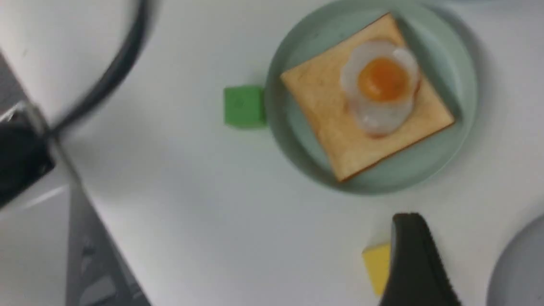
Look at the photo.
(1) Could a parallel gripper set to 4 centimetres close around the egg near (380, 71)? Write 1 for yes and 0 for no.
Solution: 0
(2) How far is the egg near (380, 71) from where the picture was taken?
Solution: 373 millimetres
